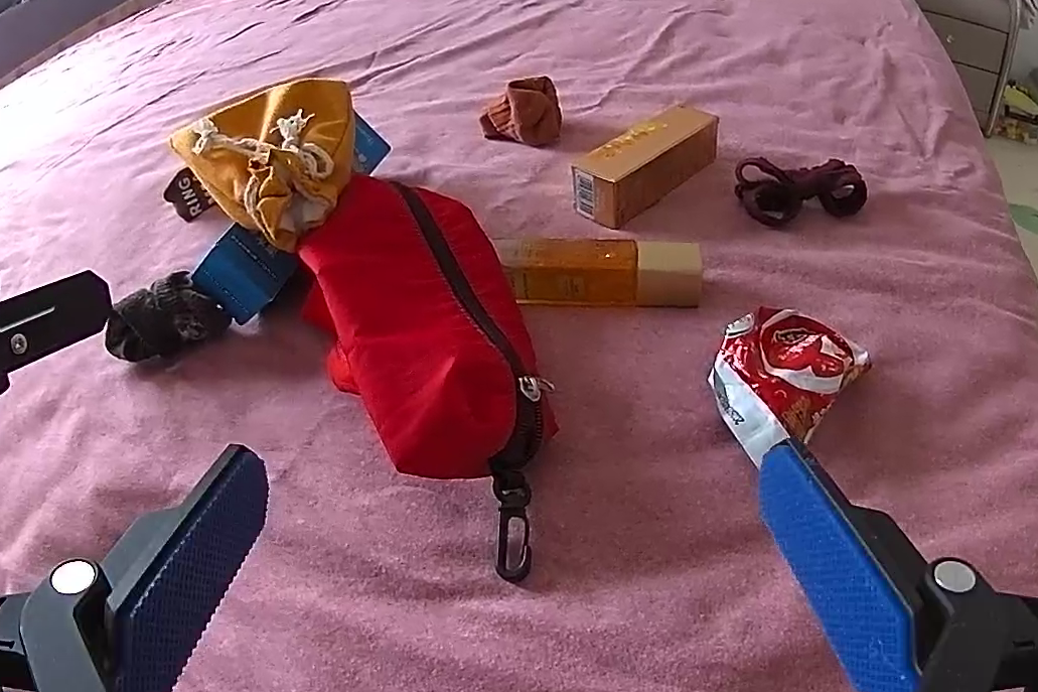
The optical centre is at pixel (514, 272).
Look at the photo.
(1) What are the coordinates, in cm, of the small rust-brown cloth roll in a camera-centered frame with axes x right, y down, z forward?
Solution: [1.0, -12.5, 46.7]
